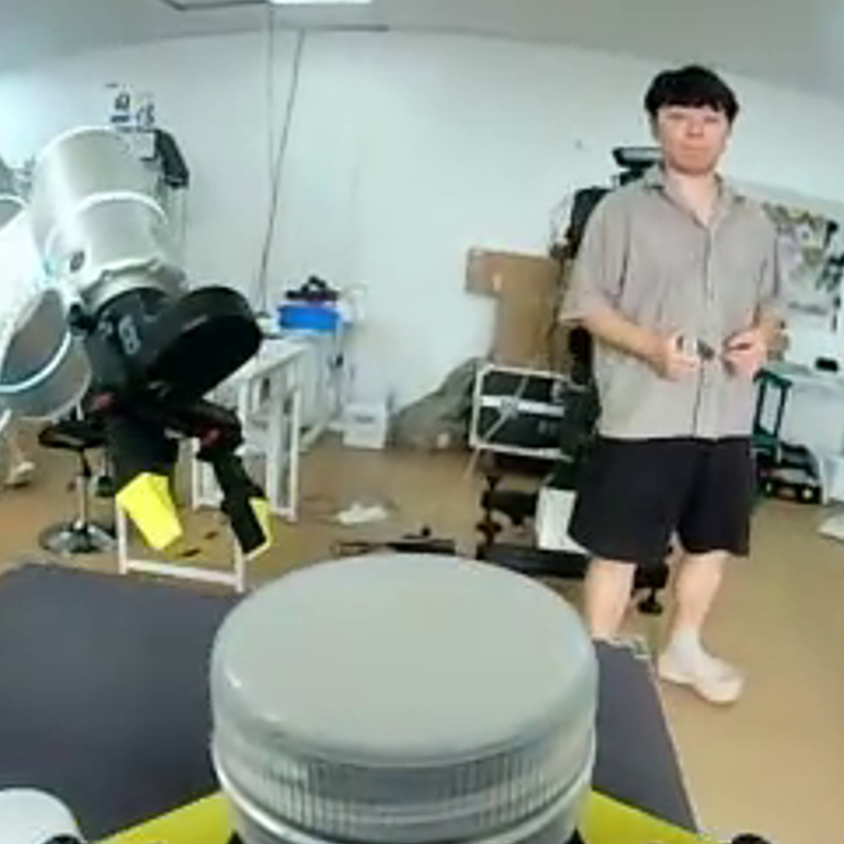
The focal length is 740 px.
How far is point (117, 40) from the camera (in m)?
3.715
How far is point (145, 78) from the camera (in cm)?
388.2
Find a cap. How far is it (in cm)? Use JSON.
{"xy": [404, 702], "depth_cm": 7.6}
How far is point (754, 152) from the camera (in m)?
3.814
